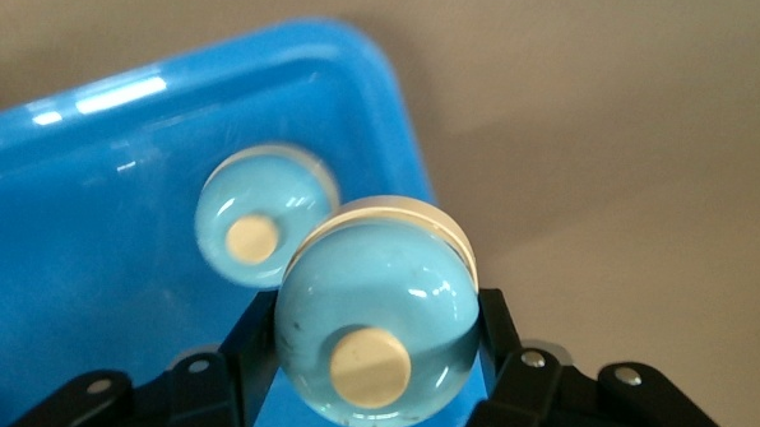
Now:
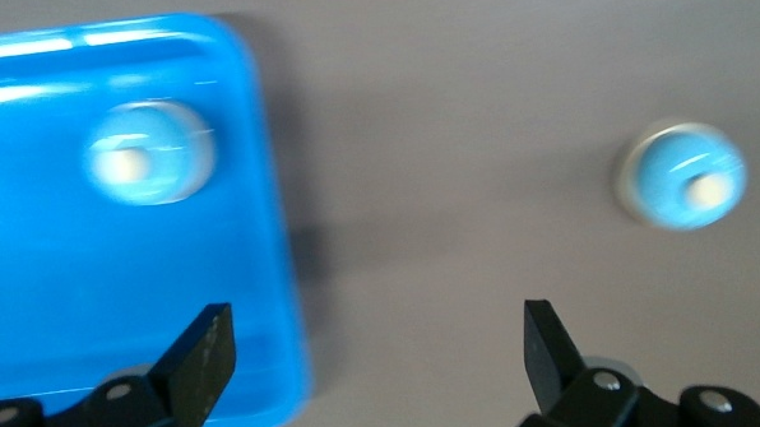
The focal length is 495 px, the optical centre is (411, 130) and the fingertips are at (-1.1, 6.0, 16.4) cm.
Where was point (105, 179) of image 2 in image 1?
[230, 259]
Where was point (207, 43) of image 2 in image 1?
[331, 55]
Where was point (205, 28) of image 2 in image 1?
[329, 33]
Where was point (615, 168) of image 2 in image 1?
out of view
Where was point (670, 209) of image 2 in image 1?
out of view
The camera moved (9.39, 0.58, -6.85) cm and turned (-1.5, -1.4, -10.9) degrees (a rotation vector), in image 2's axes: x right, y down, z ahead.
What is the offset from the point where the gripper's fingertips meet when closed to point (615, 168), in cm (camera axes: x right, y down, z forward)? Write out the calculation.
Same point in image 1: out of view, so can't triangulate
Depth ≈ 31.0 cm
Right of the camera = (x − centre x) × depth ÷ focal length = (615 − 411) × 31.0 ÷ 495 = 12.8 cm
Down from the camera = (y − centre y) × depth ÷ focal length = (168 − 130) × 31.0 ÷ 495 = 2.4 cm
From the fingertips = (right, down, depth) − fingertips = (12.8, 2.4, 31.0) − (-1.1, 6.0, 16.4) = (13.9, -3.6, 14.6) cm
Is that point where the fingertips would close? no
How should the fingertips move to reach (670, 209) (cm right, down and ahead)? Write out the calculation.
Same point in image 1: out of view, so can't triangulate
Depth ≈ 27.8 cm
Right of the camera ≈ 14.7 cm
Down from the camera ≈ 4.5 cm
From the fingertips = (right, down, depth) − fingertips = (14.7, 4.5, 27.8) − (-1.1, 6.0, 16.4) = (15.8, -1.5, 11.4) cm
Is that point where the fingertips would close? no
